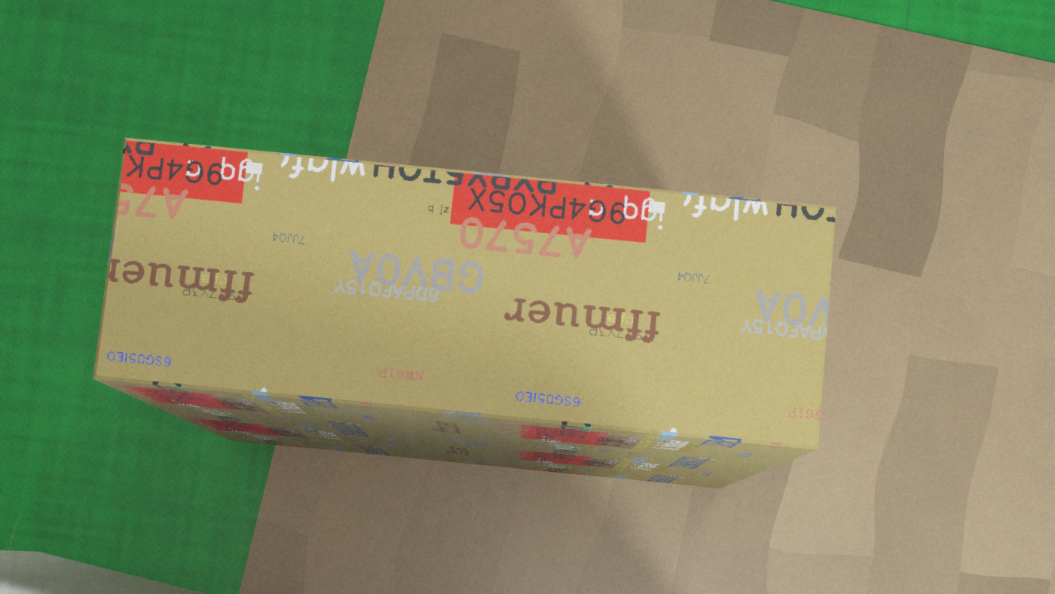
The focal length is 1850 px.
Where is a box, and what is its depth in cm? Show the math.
Position in the image: (467, 313)
Edge pixels: (106, 282), (824, 352)
Span in the image = √((824 - 106)² + (352 - 282)²) = 721 px
True span ≈ 17.1 cm
Depth = focal length × true span / span in the image = 1850 × 17.1 / 721 = 43.9 cm
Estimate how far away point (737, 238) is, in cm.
44.2
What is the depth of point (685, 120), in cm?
66.3
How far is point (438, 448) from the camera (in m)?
0.576
